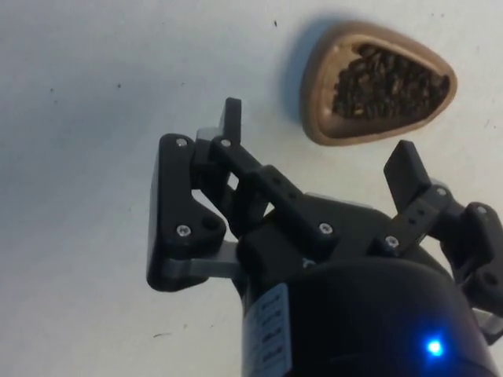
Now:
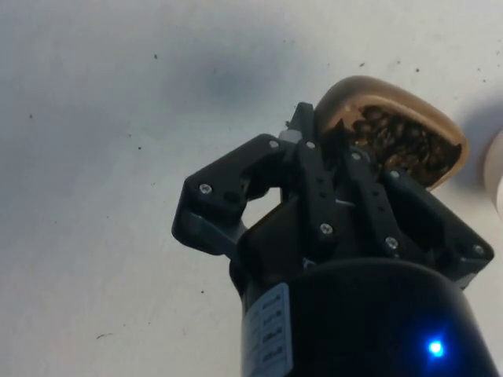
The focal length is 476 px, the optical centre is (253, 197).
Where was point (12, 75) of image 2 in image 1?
[104, 34]
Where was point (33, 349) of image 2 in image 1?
[85, 342]
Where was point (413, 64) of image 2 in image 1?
out of view
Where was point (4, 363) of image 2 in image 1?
[51, 354]
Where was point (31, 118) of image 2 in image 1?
[119, 89]
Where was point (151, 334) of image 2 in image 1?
[213, 337]
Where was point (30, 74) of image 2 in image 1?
[125, 34]
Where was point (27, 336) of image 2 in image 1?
[80, 328]
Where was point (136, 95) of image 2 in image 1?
[244, 70]
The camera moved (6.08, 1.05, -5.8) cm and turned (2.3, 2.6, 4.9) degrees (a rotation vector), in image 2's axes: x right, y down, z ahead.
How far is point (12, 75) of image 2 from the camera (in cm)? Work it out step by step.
In image 1: (104, 34)
Lens distortion: small
Without the rotation = (104, 34) rotated by (-2.3, -2.6, -4.9) degrees = (69, 67)
Shift in x = 69 - 12 = 57 px
Pixels from centre = 69 - 253 = -184 px
Depth = (focal length * move right - pixels from centre * move ahead) / shift = (476 * 6.08 - (-184) * (-5.8)) / 57 = (2894.08 - 1067.2) / 57 = 1826.88 / 57 = 32.1 cm
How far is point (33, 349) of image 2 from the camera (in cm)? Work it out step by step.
In image 1: (85, 342)
Lens distortion: small
Without the rotation = (85, 342) rotated by (-2.3, -2.6, -4.9) degrees = (72, 381)
Shift in x = 72 - 33 = 39 px
Pixels from centre = 72 - 253 = -181 px
Depth = (focal length * move right - pixels from centre * move ahead) / shift = (476 * 6.08 - (-181) * (-5.8)) / 39 = (2894.08 - 1049.8) / 39 = 1844.28 / 39 = 47.3 cm
